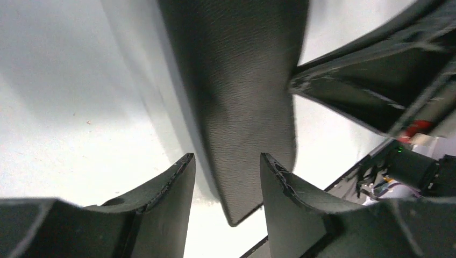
Where does the pouch at 242,86 sit laterally compared with the fingertips (cm)?
1.1 right
What distance separates the pouch at 242,86 from the camera (cm)? Just the number.
16.4
